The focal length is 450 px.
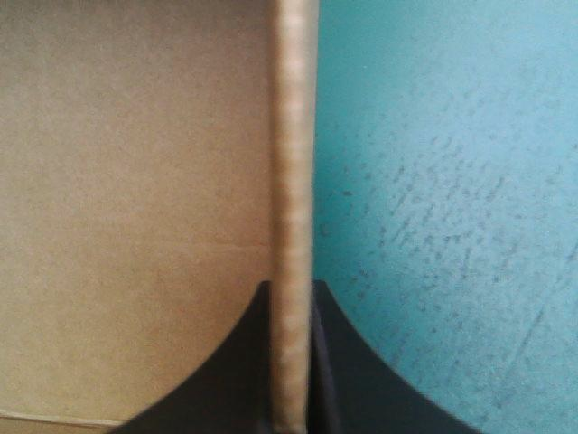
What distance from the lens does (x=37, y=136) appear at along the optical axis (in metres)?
0.190

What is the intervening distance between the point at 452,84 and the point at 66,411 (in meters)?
0.260

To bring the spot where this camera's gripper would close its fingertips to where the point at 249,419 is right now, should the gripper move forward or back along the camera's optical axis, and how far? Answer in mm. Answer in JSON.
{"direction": "back", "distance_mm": 61}

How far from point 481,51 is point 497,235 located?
0.342ft

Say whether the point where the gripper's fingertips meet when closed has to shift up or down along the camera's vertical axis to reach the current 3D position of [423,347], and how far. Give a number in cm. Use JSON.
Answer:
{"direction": "down", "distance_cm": 4.7}

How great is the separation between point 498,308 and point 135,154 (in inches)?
7.56

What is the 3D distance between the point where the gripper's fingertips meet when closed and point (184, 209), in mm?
84

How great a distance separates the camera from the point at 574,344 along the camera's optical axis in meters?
0.220

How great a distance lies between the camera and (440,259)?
24.1 cm

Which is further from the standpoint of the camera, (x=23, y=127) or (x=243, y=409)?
(x=23, y=127)

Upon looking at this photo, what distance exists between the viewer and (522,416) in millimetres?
219

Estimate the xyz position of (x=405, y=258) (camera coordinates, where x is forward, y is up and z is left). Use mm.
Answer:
(245, -34, -65)

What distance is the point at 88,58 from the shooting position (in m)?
0.184

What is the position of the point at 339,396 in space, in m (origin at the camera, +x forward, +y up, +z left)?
(0.069, -0.031, -0.008)

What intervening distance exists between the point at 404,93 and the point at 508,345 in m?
0.146

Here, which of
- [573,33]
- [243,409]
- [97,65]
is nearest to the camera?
[243,409]

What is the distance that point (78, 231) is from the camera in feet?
0.642

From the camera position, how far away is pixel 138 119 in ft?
0.609

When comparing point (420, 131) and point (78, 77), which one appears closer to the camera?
point (78, 77)

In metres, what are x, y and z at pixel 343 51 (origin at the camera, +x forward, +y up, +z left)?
(0.272, 0.088, -0.034)

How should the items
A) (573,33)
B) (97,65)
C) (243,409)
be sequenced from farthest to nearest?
(573,33), (97,65), (243,409)

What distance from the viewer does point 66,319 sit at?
0.203m

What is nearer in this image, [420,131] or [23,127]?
[23,127]

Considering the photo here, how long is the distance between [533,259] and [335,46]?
0.163m

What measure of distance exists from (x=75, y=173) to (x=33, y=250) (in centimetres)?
4.1

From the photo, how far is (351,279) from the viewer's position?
24.9 centimetres

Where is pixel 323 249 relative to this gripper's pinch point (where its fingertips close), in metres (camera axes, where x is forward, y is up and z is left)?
(0.133, 0.002, -0.019)
